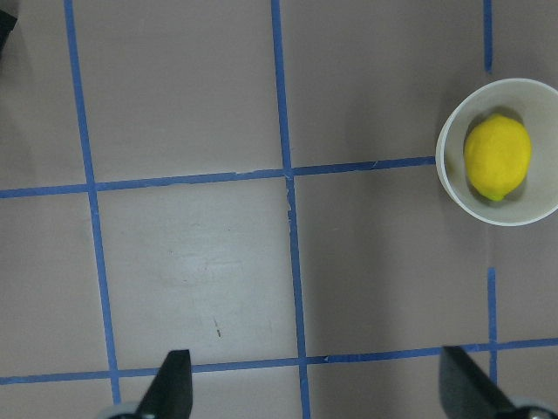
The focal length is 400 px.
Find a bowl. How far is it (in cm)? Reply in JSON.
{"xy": [527, 100], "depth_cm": 43.4}
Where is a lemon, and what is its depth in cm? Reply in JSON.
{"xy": [499, 143], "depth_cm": 42.5}
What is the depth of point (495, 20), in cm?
46.3
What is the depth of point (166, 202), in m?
0.487
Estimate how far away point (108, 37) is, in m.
0.466
